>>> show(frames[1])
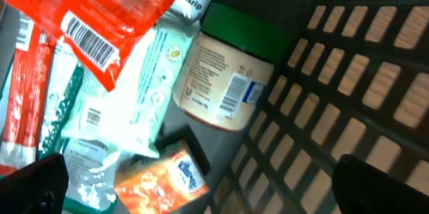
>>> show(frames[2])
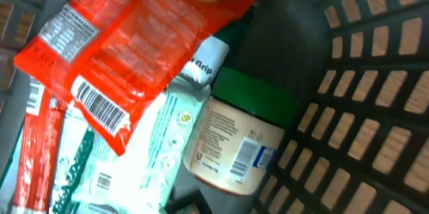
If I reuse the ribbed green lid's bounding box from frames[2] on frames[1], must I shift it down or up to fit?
Up.

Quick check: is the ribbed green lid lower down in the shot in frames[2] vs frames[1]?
Yes.

